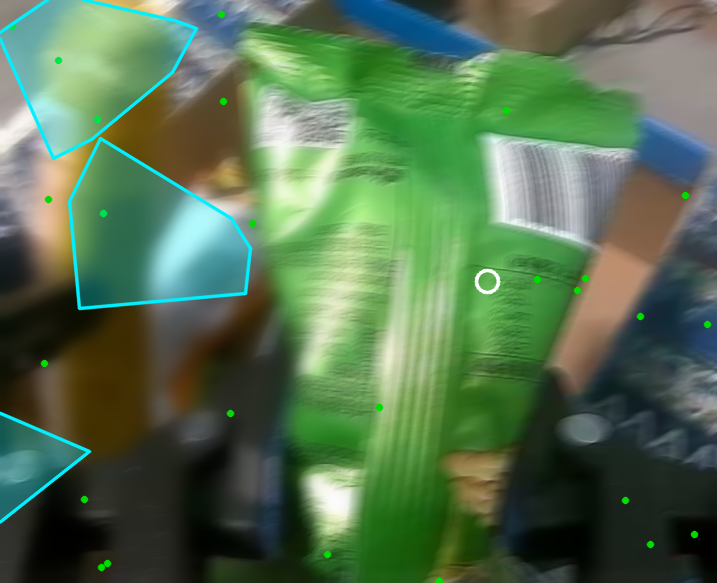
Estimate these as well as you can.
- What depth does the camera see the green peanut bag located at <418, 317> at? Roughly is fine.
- 84 millimeters.
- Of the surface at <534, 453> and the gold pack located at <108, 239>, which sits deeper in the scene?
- The gold pack located at <108, 239>.
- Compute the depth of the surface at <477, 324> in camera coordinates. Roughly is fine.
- 83 millimeters.
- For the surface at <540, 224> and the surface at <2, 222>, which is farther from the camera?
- The surface at <2, 222>.
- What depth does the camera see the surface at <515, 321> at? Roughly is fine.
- 84 millimeters.
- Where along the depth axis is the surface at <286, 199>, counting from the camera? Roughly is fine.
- 93 millimeters.
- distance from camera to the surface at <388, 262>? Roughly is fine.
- 86 millimeters.
